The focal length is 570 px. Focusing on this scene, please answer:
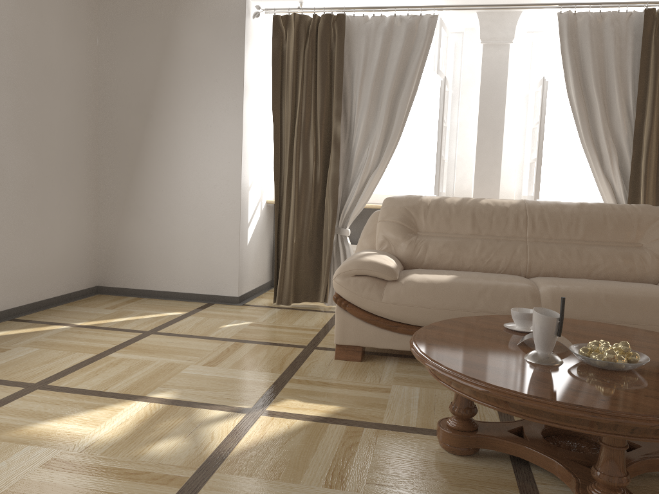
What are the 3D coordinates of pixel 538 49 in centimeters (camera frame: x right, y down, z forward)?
(174, -165, 475)

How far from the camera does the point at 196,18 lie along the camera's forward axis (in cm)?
427

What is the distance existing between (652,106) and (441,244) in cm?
177

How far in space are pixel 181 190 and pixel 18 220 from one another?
3.77 ft

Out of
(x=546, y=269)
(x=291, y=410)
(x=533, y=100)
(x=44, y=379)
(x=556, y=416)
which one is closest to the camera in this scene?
(x=556, y=416)

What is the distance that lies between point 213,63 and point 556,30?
2.82 meters

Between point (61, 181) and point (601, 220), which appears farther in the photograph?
point (61, 181)

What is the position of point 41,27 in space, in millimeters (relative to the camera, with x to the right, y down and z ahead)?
(-1925, -1464, 3814)

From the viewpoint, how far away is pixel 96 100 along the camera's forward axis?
4.47 meters

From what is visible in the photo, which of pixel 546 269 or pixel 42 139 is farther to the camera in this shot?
pixel 42 139

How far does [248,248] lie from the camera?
15.0 ft

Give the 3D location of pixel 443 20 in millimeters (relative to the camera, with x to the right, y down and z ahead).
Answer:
(915, -1817, 4572)

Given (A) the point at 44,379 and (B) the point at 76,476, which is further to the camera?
(A) the point at 44,379

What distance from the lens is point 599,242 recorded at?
3.31m

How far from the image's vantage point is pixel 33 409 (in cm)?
224

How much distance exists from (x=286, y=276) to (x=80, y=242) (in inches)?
62.7

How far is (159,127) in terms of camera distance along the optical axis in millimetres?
4398

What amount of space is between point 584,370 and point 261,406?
1.27 metres

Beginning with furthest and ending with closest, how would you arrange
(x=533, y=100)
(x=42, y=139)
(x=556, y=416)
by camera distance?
1. (x=533, y=100)
2. (x=42, y=139)
3. (x=556, y=416)

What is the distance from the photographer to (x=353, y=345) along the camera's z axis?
307 cm

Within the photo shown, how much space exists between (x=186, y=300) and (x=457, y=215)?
221 centimetres

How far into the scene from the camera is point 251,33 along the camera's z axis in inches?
171

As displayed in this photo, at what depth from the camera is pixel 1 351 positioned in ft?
9.73
